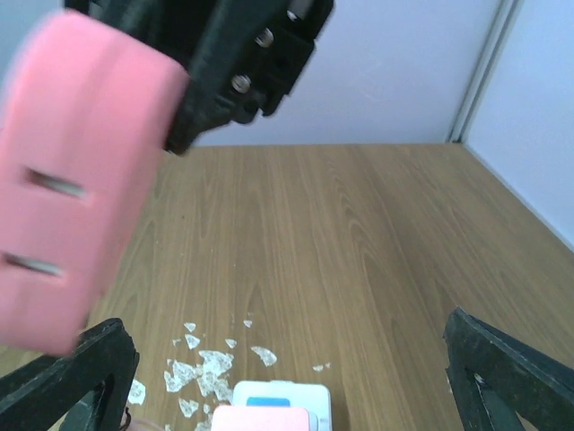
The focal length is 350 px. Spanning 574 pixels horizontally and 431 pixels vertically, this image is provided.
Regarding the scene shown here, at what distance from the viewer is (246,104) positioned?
0.531ft

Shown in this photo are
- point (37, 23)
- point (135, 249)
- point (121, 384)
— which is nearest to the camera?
point (121, 384)

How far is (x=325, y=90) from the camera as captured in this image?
65.8 centimetres

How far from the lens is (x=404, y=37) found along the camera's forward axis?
61.5 centimetres

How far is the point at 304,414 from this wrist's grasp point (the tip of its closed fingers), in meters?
0.147

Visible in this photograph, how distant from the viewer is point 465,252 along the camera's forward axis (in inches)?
18.18

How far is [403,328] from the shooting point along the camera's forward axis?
0.368m

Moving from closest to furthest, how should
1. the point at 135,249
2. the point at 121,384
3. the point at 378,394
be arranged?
the point at 121,384 → the point at 378,394 → the point at 135,249

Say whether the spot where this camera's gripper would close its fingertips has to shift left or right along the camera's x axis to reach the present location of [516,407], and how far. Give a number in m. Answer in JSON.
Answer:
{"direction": "right", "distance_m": 0.043}

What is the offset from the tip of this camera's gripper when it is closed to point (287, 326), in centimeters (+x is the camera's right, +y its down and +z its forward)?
(-0.2, 8.0, 26.7)

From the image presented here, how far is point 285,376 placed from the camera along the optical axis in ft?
1.056

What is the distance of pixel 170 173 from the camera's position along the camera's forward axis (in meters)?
0.567

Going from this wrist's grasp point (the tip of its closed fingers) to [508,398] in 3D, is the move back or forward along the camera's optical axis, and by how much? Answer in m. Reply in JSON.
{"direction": "back", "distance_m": 0.027}

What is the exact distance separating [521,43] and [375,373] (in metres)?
0.589

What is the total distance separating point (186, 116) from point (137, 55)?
0.040m

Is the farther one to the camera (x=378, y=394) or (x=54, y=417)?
(x=378, y=394)

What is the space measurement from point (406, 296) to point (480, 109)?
483 millimetres

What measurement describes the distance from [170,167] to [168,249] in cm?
19.4

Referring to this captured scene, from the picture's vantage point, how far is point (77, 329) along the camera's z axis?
55mm

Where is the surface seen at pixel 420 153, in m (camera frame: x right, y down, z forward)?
(0.250, -0.121, 0.665)

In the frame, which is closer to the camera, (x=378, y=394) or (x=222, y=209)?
(x=378, y=394)

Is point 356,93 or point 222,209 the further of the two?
point 356,93

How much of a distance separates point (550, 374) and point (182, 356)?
0.325m

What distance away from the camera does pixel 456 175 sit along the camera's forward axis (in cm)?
60.9

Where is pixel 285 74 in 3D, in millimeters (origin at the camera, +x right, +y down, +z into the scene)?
(-1, -65, 160)

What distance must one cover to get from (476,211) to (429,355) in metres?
0.279

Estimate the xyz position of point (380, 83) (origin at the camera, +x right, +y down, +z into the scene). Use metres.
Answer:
(0.175, -0.253, 0.663)
